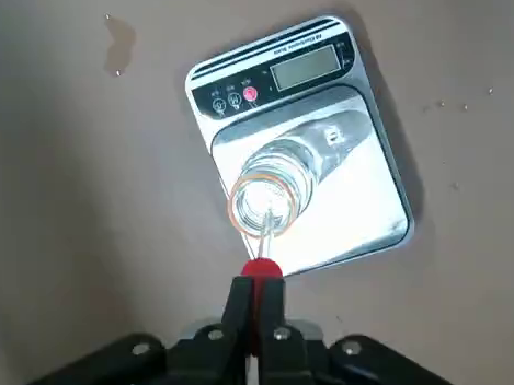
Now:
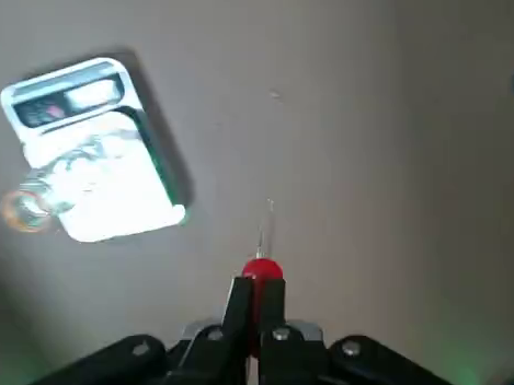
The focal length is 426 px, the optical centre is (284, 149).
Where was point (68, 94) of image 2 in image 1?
[272, 69]
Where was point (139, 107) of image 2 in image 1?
[366, 82]
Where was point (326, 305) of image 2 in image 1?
out of view
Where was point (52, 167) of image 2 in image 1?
[248, 167]
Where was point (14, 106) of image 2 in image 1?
[195, 92]
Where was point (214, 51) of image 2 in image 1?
[466, 1]
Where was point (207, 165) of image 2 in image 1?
[445, 162]
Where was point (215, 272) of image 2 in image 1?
[442, 321]
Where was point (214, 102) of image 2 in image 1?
[461, 71]
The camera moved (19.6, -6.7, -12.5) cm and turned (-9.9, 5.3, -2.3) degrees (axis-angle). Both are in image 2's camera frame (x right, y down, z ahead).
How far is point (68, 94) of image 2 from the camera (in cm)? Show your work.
Match in image 1: (272, 69)
Lens distortion: small
Without the rotation = (272, 69) rotated by (9.9, -5.3, 2.3) degrees = (236, -13)
Disparity in x = 236 - 68 = 168 px
Pixels from centre = 236 - 284 = -48 px
Depth = (focal length × move right - pixels from centre × move ahead) / disparity = (426 × 19.6 - (-48) × (-12.5)) / 168 = (8349.6 - 600) / 168 = 7749.6 / 168 = 46.1 cm
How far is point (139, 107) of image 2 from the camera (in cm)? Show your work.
Match in image 1: (366, 82)
Lens distortion: small
Without the rotation = (366, 82) rotated by (9.9, -5.3, 2.3) degrees = (332, 8)
Disparity in x = 332 - 139 = 193 px
Pixels from centre = 332 - 284 = 48 px
Depth = (focal length × move right - pixels from centre × move ahead) / disparity = (426 × 19.6 - 48 × (-12.5)) / 193 = (8349.6 - (-600)) / 193 = 8949.6 / 193 = 46.4 cm
